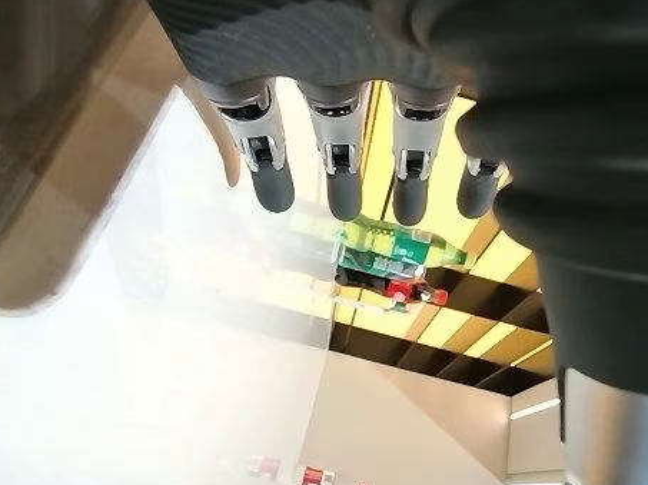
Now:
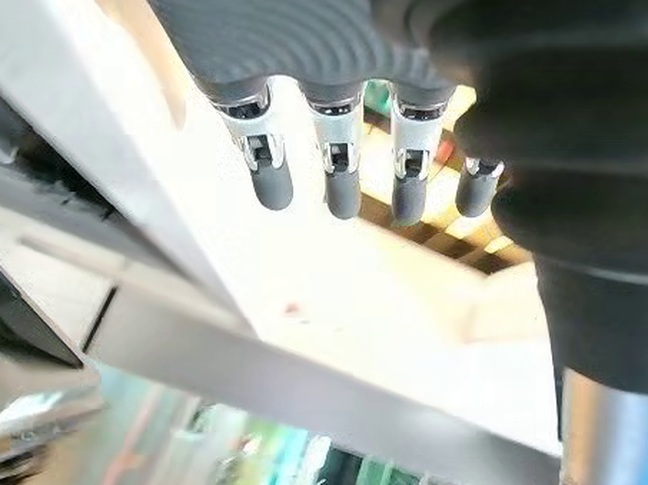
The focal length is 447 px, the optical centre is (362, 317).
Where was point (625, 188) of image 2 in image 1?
on the gripper
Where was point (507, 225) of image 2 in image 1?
on the gripper
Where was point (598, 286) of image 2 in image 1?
on the gripper
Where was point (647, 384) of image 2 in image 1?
on the gripper
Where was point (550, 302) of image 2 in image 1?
on the gripper
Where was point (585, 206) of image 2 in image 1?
on the gripper
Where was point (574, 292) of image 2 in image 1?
on the gripper
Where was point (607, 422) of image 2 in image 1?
on the gripper
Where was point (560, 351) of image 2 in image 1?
on the gripper
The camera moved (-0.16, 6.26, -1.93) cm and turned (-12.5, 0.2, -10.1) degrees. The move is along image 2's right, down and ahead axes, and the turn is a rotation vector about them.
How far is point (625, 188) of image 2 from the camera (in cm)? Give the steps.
Match in image 1: it moves with the camera, so can't triangulate
Estimated depth ≈ 5.3 cm
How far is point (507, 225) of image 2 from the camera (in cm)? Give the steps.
Match in image 1: it moves with the camera, so can't triangulate
Estimated depth ≈ 7.2 cm
